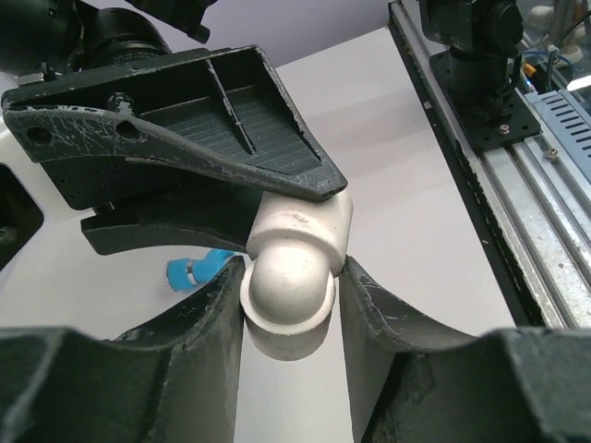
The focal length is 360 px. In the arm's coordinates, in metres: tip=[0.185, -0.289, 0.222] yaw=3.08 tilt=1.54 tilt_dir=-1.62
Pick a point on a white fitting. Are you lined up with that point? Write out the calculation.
White fitting: pixel (296, 246)
Where the gripper would land if lowered vertically: (292, 266)
Offset right in the image ≈ 0.013 m
Offset up in the image ≈ -0.010 m, after correcting for the viewing angle (in raw pixels, the point is above the landing spot)
Image right, in the arm's axes = (cos(yaw), sin(yaw)) = (cos(3.08), sin(3.08)) = (-0.998, 0.062)
Image up, in the arm's axes = (-sin(yaw), cos(yaw)) = (-0.062, -0.998)
Move = offset right × image right + offset up × image up = 0.013 × (-0.998, 0.062) + (-0.010) × (-0.062, -0.998) = (-0.012, 0.011) m
Goal = tip + move = (0.185, -0.289) + (-0.012, 0.011) = (0.173, -0.278) m
Distance to move = √((-0.012)² + 0.011²) = 0.016 m
Lined up (within 0.02 m)? 0.016 < 0.02, so yes
